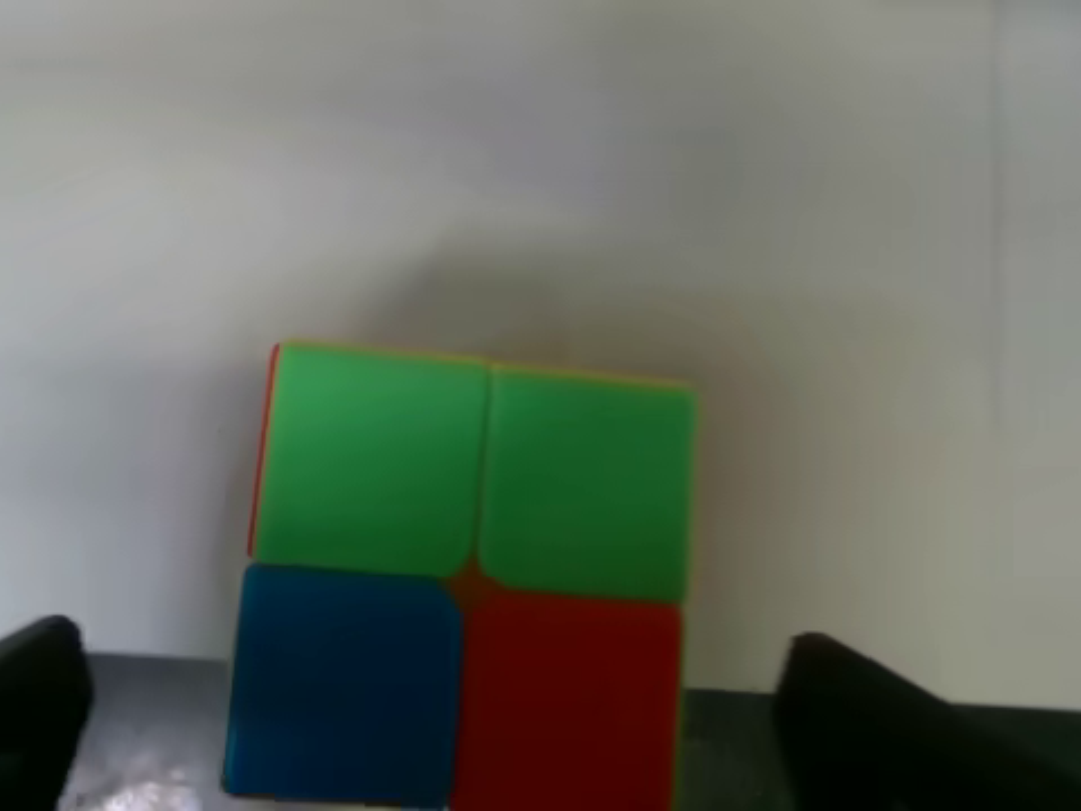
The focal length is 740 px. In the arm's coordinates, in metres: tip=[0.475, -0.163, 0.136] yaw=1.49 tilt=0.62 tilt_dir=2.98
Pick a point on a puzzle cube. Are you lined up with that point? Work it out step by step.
Puzzle cube: pixel (471, 562)
Where the gripper would land, going straight down: (435, 639)
Error right in the image ≈ 0.004 m
Error up in the image ≈ 0.010 m
Image right, in the arm's axes = (cos(yaw), sin(yaw)) = (cos(1.49), sin(1.49)) = (0.081, 0.997)
Image up, in the arm's axes = (-sin(yaw), cos(yaw)) = (-0.997, 0.081)
Move = error right * image right + error up * image up = 0.004 * (0.081, 0.997) + 0.010 * (-0.997, 0.081) = (-0.010, 0.005) m
Target = tip + move = (0.475, -0.163) + (-0.010, 0.005) = (0.465, -0.158) m
Length of the move = sqrt((-0.010)^2 + 0.005^2) = 0.011 m
Lined up (within 0.02 m)? 0.011 < 0.02, so yes
